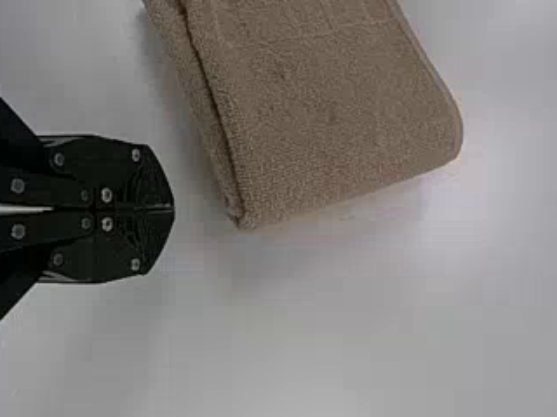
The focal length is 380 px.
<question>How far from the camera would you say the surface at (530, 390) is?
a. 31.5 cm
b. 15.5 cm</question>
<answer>a</answer>
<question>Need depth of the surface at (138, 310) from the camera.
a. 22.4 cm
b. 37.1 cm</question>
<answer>a</answer>
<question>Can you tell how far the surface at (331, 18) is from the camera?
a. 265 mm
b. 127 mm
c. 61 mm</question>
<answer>a</answer>
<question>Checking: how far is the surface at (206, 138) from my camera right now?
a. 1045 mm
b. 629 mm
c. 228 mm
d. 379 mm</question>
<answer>c</answer>
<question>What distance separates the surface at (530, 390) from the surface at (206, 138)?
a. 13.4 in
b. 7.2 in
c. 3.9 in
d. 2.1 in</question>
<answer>a</answer>
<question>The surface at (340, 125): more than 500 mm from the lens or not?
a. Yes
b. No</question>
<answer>b</answer>
